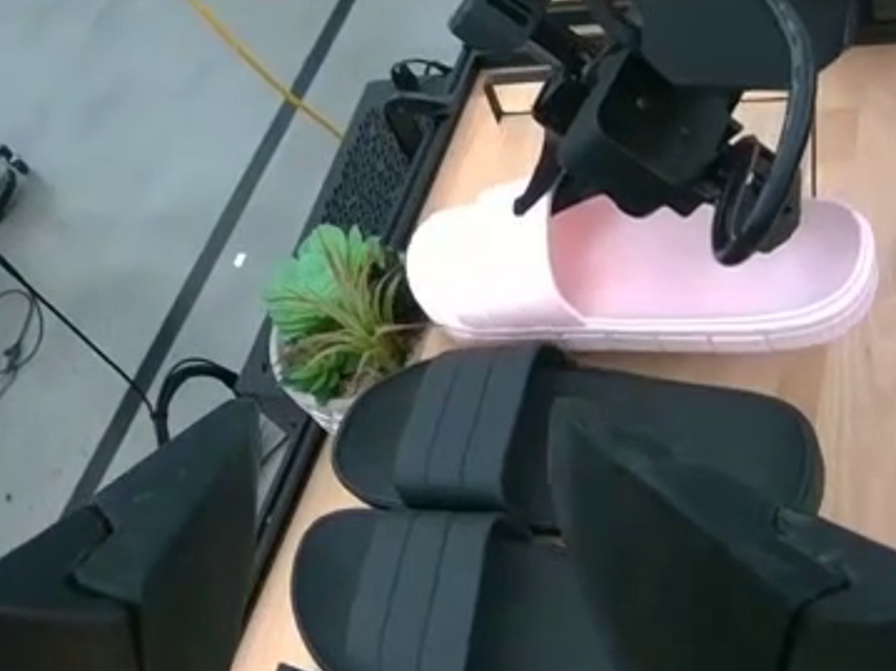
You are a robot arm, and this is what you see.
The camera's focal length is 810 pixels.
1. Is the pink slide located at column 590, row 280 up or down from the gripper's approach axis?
down
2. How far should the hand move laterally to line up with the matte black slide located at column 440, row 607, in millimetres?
right: 34 millimetres
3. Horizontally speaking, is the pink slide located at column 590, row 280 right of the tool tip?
yes
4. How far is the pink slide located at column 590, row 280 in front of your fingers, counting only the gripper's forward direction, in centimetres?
32.1 centimetres
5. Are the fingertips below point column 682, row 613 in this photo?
no
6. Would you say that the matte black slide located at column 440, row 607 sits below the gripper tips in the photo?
yes
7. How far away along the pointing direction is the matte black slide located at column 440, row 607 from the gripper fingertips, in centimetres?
19.2 centimetres
